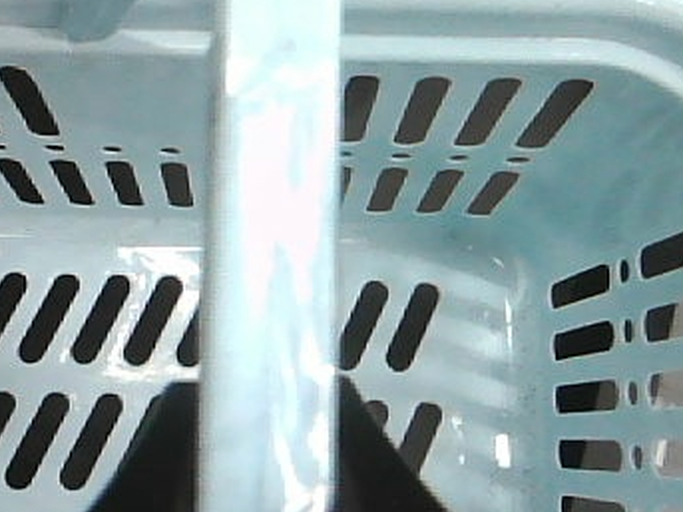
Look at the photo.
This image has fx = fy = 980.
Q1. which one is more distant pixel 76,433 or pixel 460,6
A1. pixel 76,433

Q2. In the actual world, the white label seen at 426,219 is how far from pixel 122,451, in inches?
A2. not found

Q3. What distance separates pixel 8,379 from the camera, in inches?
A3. 13.0

